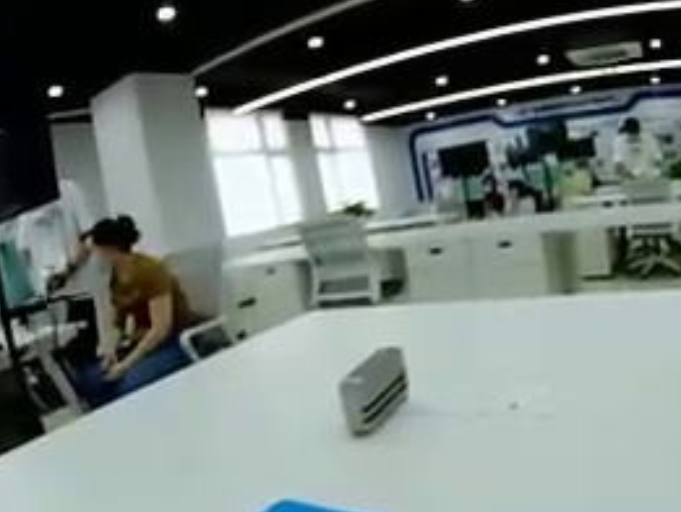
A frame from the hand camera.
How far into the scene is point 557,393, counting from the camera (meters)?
Approx. 0.593 m
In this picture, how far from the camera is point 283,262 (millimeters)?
Approx. 3330 mm
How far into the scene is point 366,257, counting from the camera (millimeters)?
Approx. 3056 mm
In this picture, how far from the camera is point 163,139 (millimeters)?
Approx. 3917 mm
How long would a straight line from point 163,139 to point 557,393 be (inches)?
Approx. 150.4 in
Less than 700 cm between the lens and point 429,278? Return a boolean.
True
